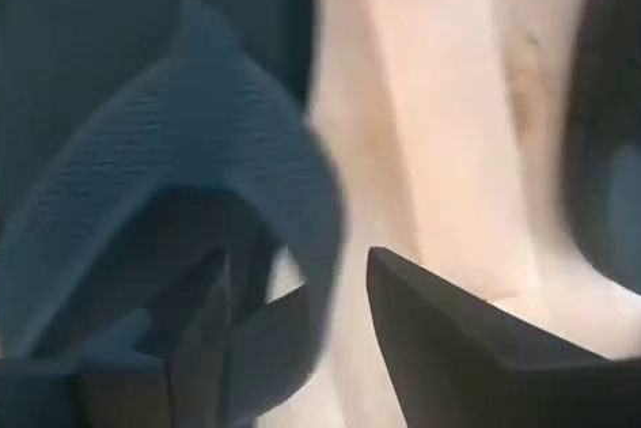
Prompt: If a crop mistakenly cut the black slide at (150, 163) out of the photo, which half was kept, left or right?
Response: right

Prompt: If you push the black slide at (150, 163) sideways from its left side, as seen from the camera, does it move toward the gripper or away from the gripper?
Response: toward the gripper

